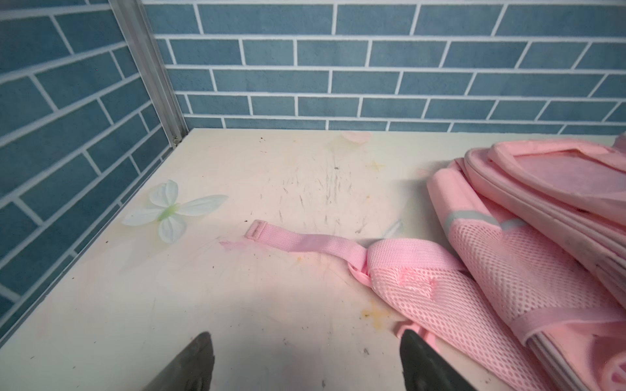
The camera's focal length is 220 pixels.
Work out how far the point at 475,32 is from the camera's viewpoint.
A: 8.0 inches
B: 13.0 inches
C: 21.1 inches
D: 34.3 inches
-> B
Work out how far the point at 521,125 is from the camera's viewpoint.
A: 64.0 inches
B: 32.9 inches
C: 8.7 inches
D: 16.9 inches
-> D
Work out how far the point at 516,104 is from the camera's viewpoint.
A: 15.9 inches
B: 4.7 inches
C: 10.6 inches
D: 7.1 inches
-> A
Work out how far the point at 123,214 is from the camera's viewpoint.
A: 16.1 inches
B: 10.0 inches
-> B
